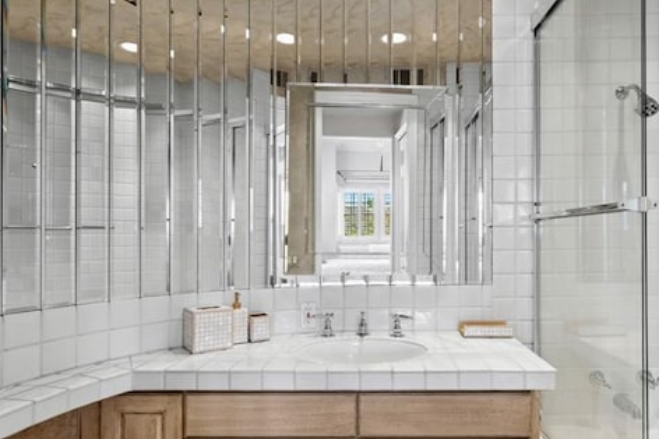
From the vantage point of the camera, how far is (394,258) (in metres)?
1.90

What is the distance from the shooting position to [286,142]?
1.90 meters

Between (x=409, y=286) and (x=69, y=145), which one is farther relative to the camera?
(x=409, y=286)

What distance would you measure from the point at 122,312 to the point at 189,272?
0.84 ft

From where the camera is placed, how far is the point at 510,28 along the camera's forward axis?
6.24 ft

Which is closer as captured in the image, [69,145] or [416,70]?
[69,145]

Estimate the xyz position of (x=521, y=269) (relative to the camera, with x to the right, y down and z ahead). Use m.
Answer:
(0.79, 0.21, 1.87)

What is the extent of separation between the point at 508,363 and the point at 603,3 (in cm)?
112

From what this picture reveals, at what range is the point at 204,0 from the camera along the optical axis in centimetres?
180

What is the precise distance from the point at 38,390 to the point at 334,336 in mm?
947

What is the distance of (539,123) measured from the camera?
6.05ft

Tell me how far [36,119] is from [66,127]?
3.3 inches

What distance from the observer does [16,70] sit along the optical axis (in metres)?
1.37

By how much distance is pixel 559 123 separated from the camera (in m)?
1.67

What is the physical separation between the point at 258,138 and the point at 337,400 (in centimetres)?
102

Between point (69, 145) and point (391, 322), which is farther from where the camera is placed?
point (391, 322)

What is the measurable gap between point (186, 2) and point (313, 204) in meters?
0.86

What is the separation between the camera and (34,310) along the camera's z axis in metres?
1.38

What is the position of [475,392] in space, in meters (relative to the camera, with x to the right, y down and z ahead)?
(0.43, 0.51, 1.33)

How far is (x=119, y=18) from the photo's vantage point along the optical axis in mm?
1618

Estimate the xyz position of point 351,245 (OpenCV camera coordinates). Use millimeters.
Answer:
(91, 107, 1891)
